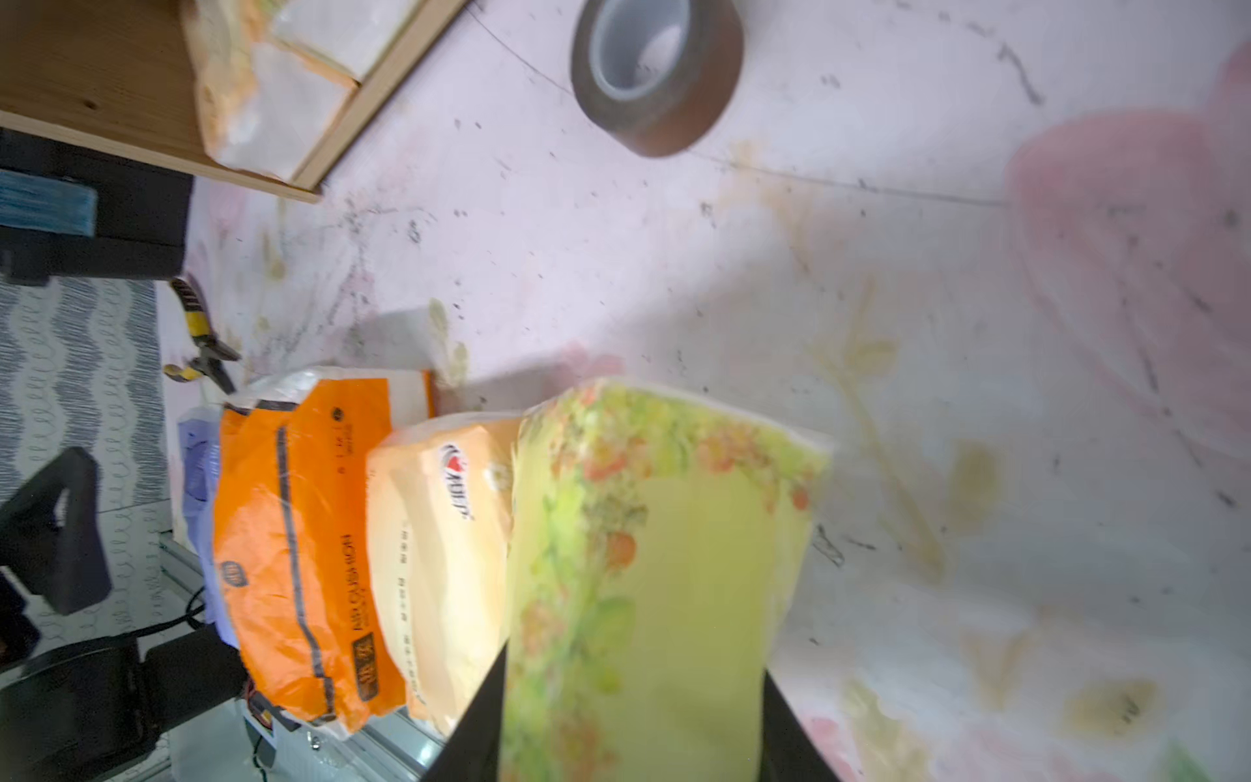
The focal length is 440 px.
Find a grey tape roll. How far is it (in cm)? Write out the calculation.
Location: (657, 109)
Edge pixels: (571, 78), (737, 78)
Apparent size = 737 - 571 = 166 px
Physical size ≈ 5.8 cm
Depth = focal length × physical size / apparent size = 440 × 5.8 / 166 = 15.4 cm
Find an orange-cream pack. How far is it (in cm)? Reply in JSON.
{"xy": [301, 427], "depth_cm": 19.7}
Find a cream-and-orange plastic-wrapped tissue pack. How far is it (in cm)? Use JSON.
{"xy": [440, 468], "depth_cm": 17.2}
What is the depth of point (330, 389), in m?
0.204
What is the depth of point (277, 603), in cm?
19.8
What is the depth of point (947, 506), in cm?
12.7
